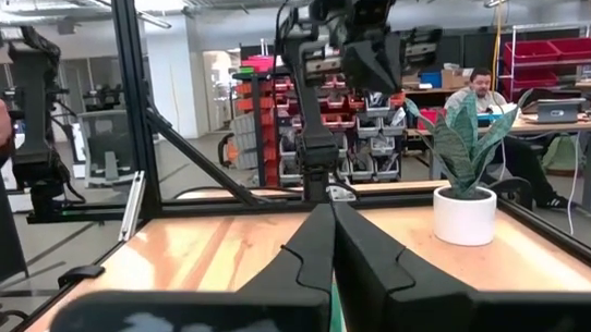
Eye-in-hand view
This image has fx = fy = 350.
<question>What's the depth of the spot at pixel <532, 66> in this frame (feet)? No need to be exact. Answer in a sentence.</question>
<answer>The spot at pixel <532, 66> has a depth from the camera of 12ft.</answer>
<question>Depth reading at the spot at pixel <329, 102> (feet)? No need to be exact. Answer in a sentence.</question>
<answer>The distance between the lens and the spot at pixel <329, 102> is 7ft.</answer>
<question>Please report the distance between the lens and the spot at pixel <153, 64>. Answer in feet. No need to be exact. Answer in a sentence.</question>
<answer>In this image, the depth of the spot at pixel <153, 64> is roughly 16ft.</answer>
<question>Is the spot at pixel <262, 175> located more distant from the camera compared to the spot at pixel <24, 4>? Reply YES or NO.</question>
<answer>NO</answer>
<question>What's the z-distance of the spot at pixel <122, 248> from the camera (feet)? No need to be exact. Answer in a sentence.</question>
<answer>The camera is separated from the spot at pixel <122, 248> by 2ft.</answer>
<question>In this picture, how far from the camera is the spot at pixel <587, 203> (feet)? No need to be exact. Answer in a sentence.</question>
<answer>Along the camera's viewing axis, the spot at pixel <587, 203> is 9ft out.</answer>
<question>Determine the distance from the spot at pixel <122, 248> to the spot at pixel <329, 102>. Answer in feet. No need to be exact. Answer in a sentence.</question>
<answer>Taking depth into account, the spot at pixel <122, 248> and the spot at pixel <329, 102> are 6ft apart.</answer>
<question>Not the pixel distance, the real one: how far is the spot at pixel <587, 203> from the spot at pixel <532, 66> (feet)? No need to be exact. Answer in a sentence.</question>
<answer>From the spot at pixel <587, 203> to the spot at pixel <532, 66> it is 5ft.</answer>
